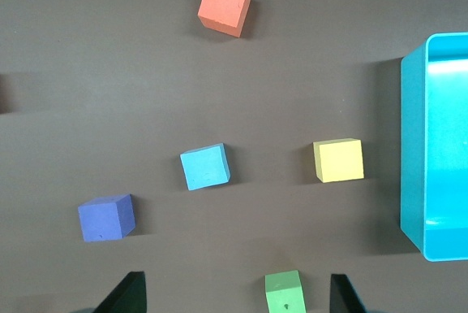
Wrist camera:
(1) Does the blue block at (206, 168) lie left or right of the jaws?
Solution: Left.
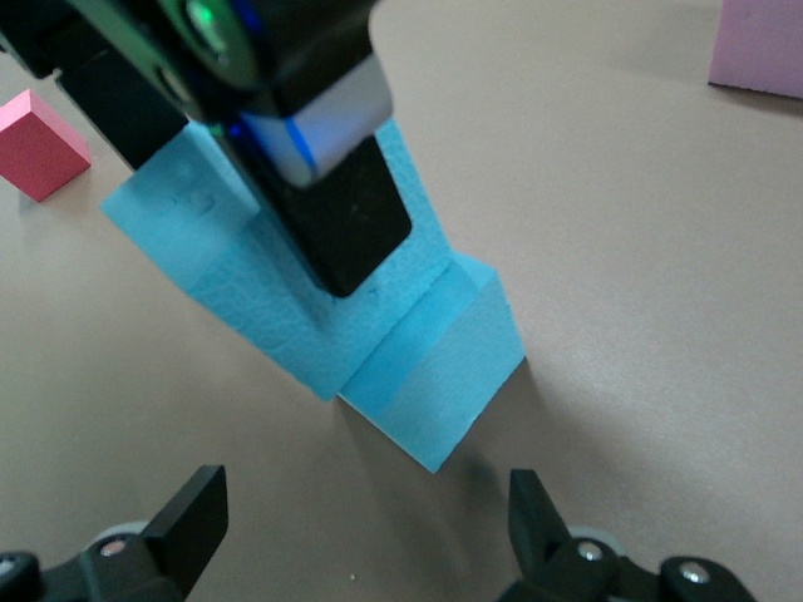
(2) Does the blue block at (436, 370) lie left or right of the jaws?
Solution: Right.
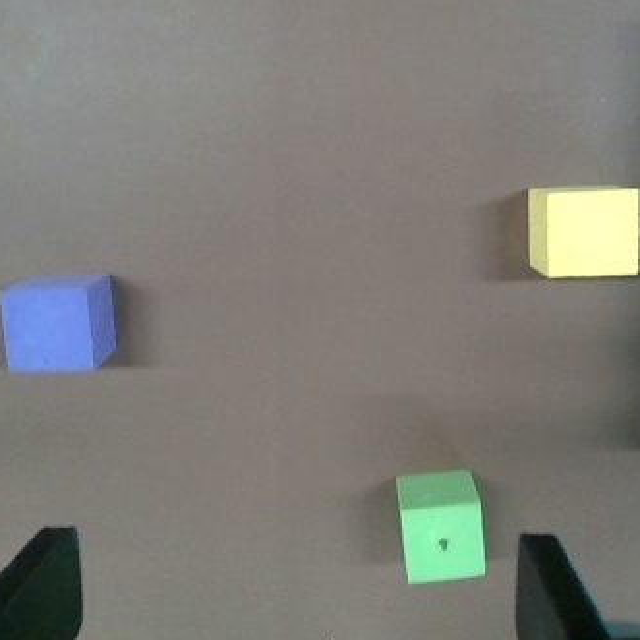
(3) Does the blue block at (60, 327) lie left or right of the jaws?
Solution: Left.
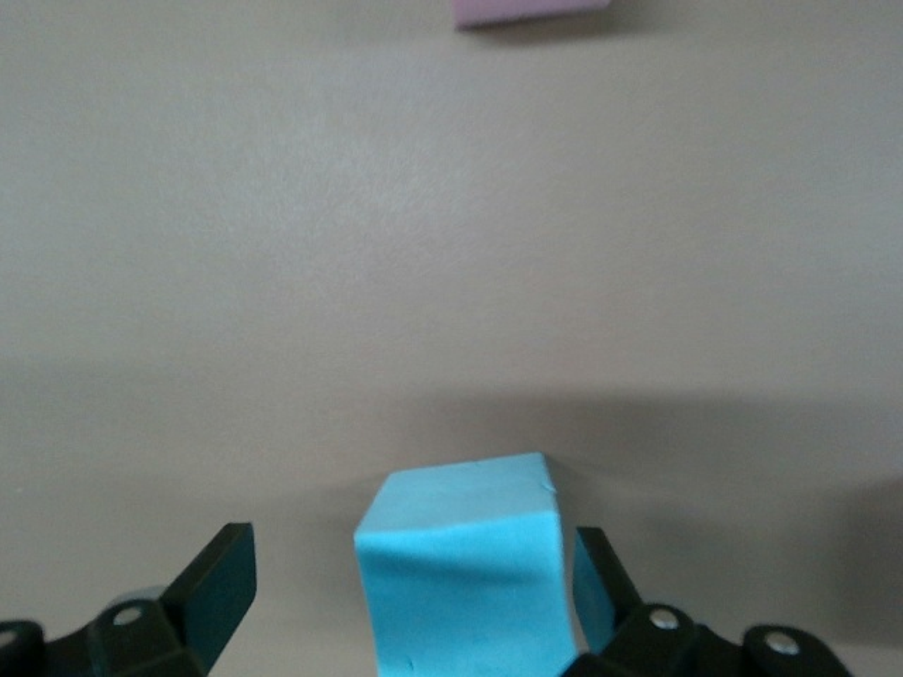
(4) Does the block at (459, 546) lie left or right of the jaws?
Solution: Right.
